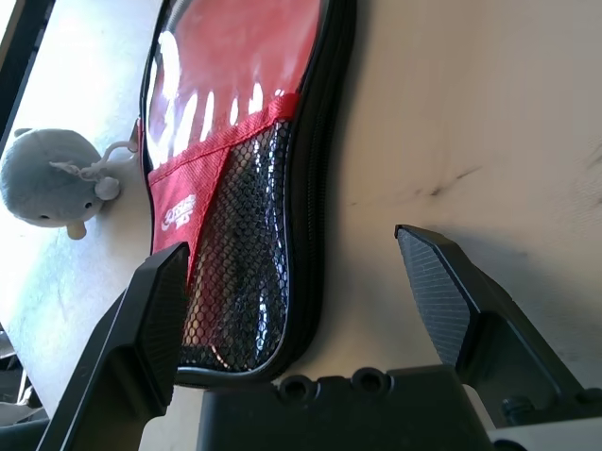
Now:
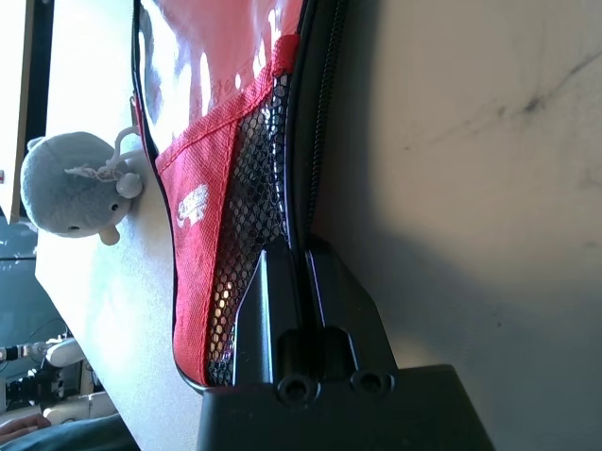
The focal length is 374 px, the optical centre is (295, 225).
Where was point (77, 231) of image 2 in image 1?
[46, 221]
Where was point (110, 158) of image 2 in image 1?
[96, 162]
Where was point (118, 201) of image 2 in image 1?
[93, 200]
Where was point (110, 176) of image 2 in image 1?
[91, 177]
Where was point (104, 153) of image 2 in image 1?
[90, 155]
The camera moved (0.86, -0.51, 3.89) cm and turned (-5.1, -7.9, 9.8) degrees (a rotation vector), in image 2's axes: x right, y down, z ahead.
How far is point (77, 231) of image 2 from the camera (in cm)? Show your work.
Match in image 1: (46, 221)
Lens distortion: small
With the camera's turn undone = (46, 221) rotated by (5.1, 7.9, -9.8) degrees = (114, 224)
Parallax in x = 114 − 77 = 37 px
Pixels from centre = 114 − 295 = -181 px
Depth = (focal length × move right − pixels from centre × move ahead) ÷ parallax = (374 × 0.86 − (-181) × 3.89) ÷ 37 = (321.64 − (-704.09)) ÷ 37 = 1025.73 ÷ 37 = 27.7 cm
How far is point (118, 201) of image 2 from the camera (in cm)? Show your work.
Match in image 1: (93, 200)
Lens distortion: small
With the camera's turn undone = (93, 200) rotated by (5.1, 7.9, -9.8) degrees = (150, 198)
Parallax in x = 150 − 118 = 32 px
Pixels from centre = 150 − 295 = -145 px
Depth = (focal length × move right − pixels from centre × move ahead) ÷ parallax = (374 × 0.86 − (-145) × 3.89) ÷ 32 = (321.64 − (-564.05)) ÷ 32 = 885.69 ÷ 32 = 27.7 cm
